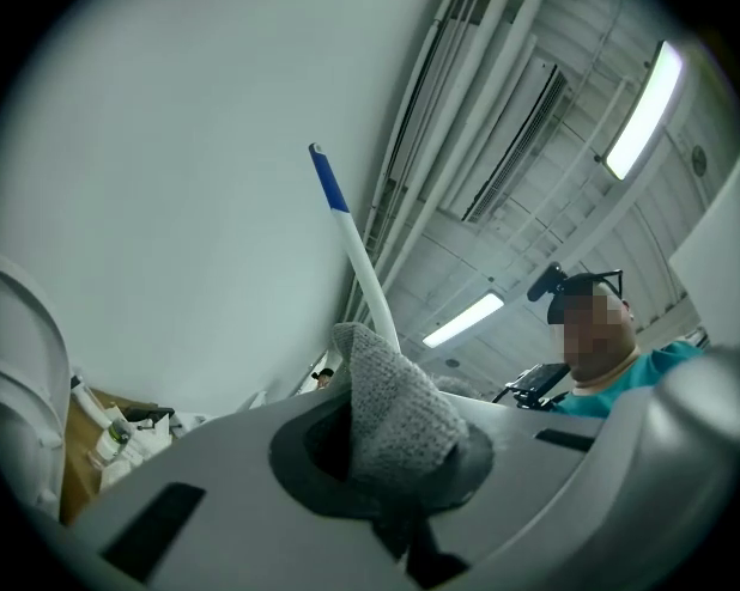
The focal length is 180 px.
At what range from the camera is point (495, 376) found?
2.531 m

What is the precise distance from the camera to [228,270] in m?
0.649

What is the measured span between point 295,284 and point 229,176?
3.003 ft

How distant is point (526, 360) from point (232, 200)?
3381mm

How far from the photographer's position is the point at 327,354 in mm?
4569

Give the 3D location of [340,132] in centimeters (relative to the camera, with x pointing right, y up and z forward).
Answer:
(-14.2, 79.4, 69.4)

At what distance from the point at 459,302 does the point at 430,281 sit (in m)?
0.437

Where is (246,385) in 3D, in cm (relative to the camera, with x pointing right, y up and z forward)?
(-111.5, -81.4, 134.0)

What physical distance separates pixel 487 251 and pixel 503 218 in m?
0.358

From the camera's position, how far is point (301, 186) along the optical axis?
74.2 centimetres

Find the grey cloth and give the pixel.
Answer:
[396,408]

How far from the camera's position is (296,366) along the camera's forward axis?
103.17 inches

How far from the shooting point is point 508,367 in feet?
7.530

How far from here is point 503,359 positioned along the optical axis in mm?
2247

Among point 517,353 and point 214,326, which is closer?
point 214,326

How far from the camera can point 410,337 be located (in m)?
2.906

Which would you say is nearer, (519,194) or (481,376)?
(519,194)

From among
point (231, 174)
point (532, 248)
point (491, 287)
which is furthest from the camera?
point (491, 287)
